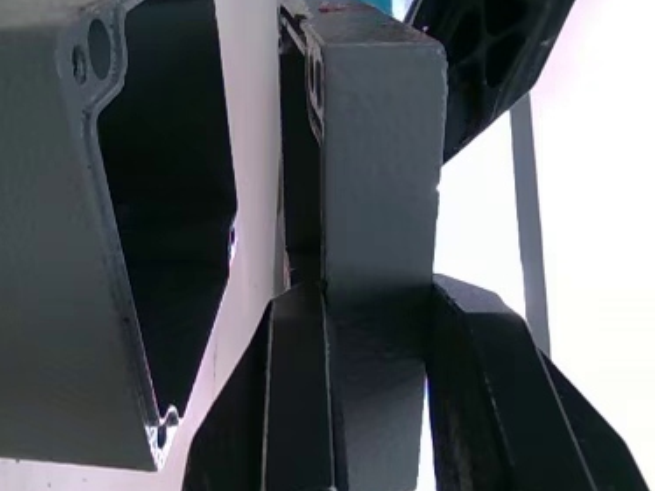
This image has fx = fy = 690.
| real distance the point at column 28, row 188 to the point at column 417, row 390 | 6.1 cm |
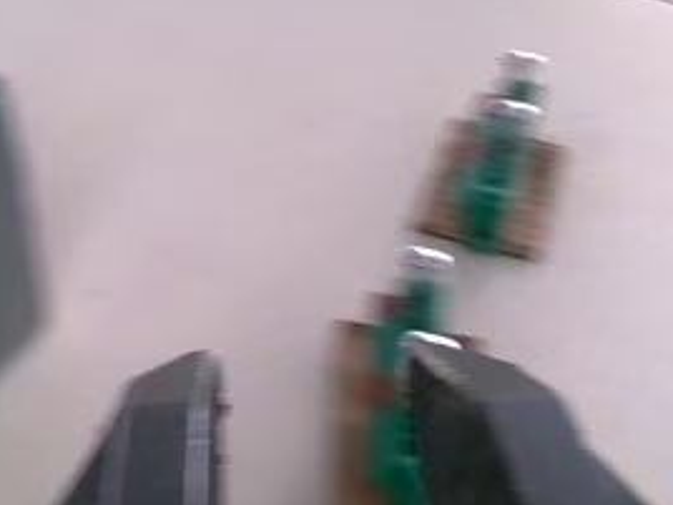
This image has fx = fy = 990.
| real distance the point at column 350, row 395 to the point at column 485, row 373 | 8.7 cm |
